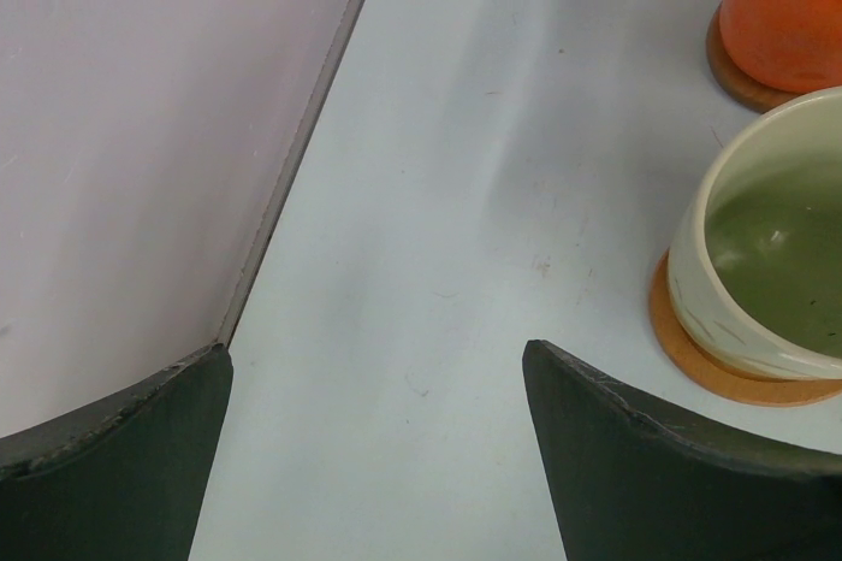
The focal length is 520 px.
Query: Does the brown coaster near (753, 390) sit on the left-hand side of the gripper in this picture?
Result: no
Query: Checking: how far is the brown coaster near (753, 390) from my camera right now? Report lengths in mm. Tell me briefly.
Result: The brown coaster near (753, 390) is at a depth of 221 mm.
